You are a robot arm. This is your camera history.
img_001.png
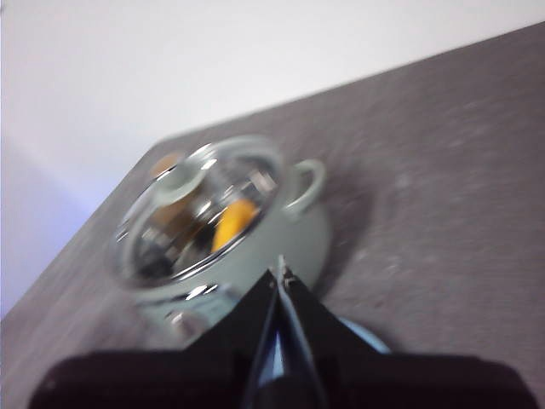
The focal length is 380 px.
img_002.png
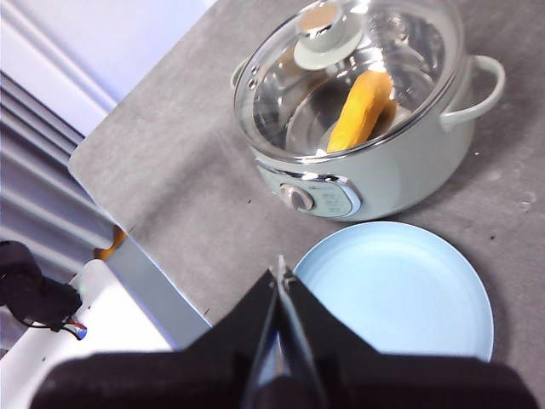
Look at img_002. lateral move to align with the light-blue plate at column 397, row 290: Right 119 mm.
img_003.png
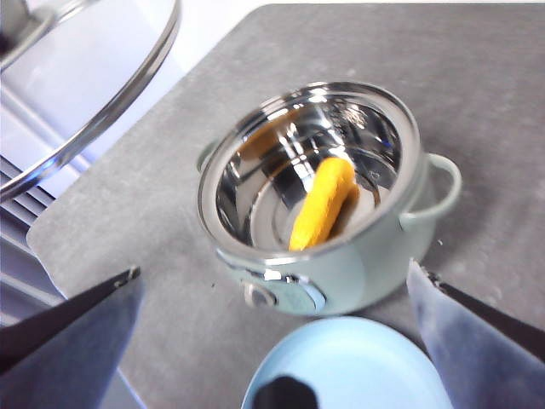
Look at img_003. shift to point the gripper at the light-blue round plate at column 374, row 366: Right 92 mm; down 208 mm.
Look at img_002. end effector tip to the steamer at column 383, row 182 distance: 254 mm.
